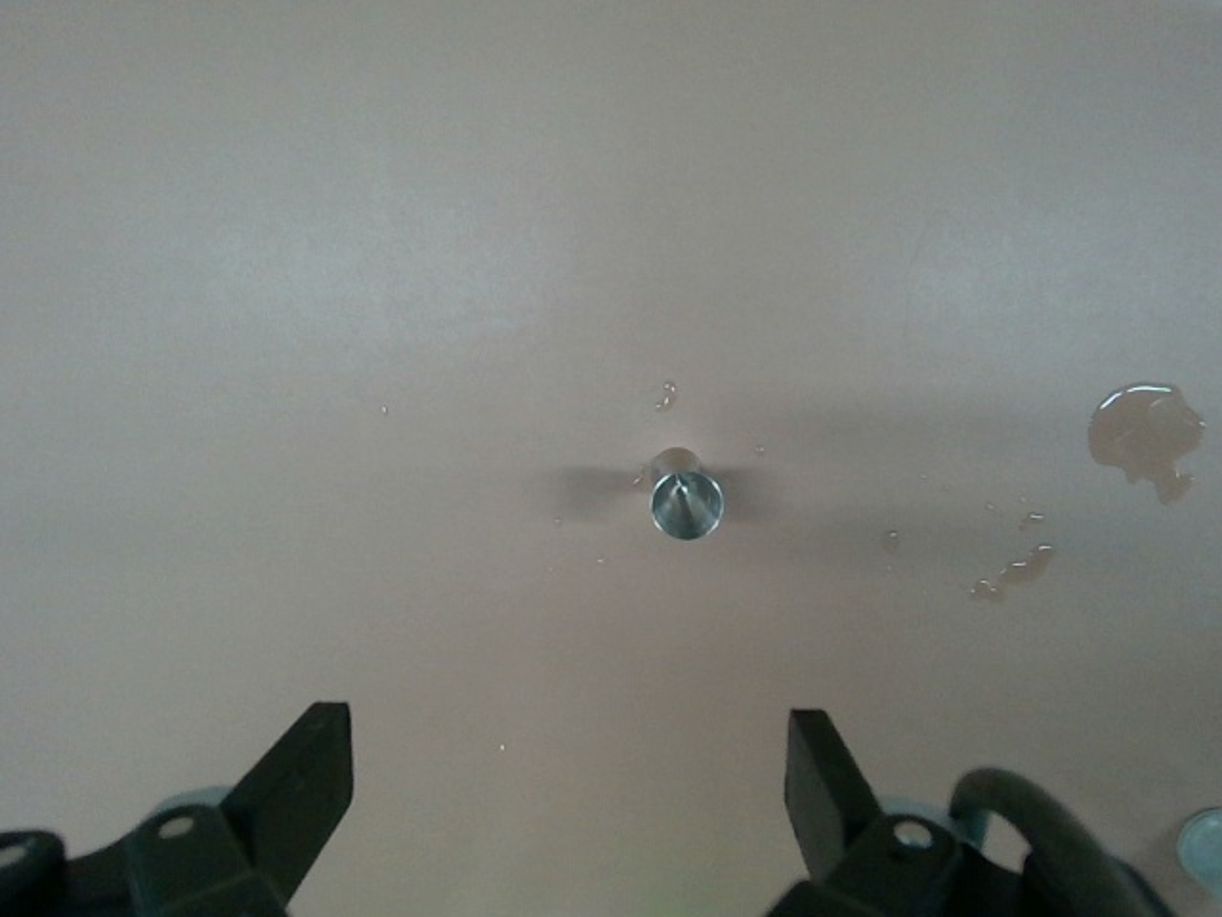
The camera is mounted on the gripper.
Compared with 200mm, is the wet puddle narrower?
yes
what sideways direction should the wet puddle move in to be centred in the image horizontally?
left
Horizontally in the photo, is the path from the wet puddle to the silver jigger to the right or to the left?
left
